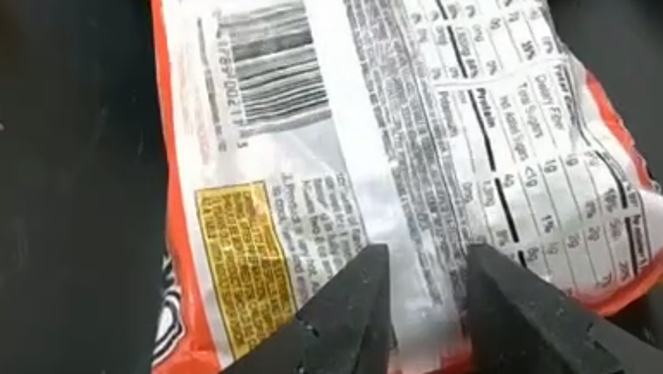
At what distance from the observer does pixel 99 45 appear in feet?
0.567

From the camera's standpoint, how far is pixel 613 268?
0.110 metres

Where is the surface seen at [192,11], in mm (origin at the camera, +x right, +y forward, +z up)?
(-36, 145, 45)

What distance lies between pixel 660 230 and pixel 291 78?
3.46 inches

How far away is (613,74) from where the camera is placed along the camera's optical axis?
164mm

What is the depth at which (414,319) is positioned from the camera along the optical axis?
0.364 ft

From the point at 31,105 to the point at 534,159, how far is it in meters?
0.135

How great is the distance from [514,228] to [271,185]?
5.2cm

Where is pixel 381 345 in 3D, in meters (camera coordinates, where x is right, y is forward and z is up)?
(0.006, 0.070, -0.020)

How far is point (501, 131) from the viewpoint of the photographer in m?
0.120

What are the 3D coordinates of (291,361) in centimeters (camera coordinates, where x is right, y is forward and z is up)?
(-0.4, 6.3, -1.9)

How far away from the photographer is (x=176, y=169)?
0.410 feet

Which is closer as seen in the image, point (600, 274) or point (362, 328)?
point (362, 328)

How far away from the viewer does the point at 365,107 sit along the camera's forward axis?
0.126 meters

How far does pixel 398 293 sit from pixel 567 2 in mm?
129

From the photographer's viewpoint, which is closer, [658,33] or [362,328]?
[362,328]

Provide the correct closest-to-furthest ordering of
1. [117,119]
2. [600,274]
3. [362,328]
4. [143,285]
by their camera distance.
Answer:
[362,328], [600,274], [143,285], [117,119]

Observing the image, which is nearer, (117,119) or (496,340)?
(496,340)

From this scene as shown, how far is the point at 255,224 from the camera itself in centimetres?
11.8

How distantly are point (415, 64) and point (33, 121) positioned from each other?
4.12 inches

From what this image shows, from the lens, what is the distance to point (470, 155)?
0.390 feet

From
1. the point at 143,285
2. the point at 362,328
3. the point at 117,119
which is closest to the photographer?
the point at 362,328

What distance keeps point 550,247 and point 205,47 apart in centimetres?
9.3
